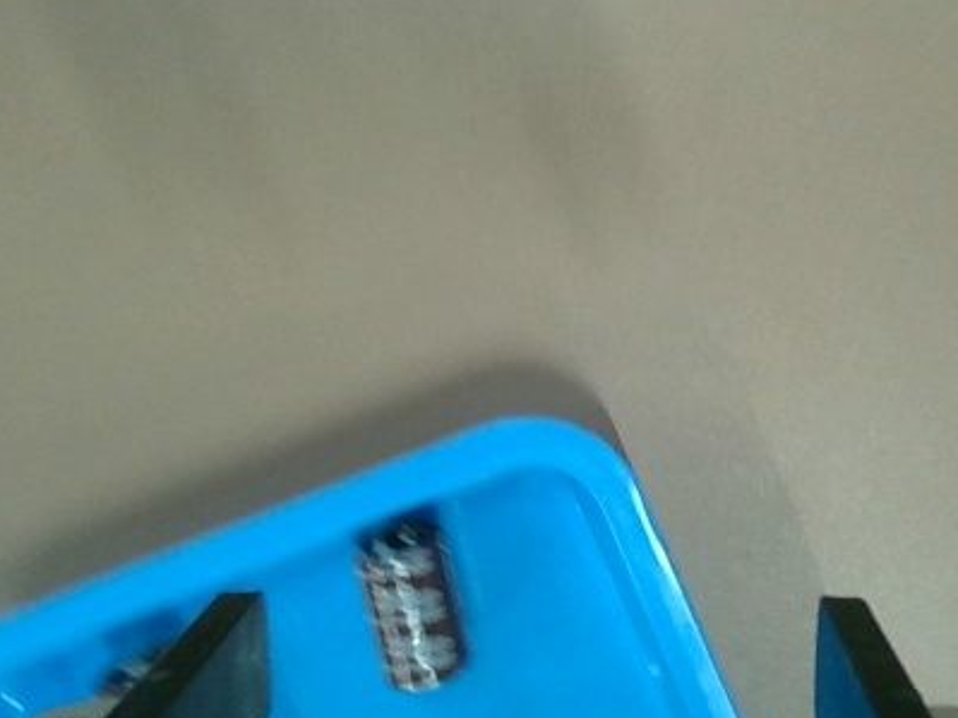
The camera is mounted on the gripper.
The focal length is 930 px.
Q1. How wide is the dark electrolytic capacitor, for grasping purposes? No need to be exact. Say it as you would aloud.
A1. twenty-six millimetres

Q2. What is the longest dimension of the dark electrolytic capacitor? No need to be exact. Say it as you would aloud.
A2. fifty-one millimetres

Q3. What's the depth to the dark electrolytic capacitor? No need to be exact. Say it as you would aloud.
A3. two hundred eighty-three millimetres

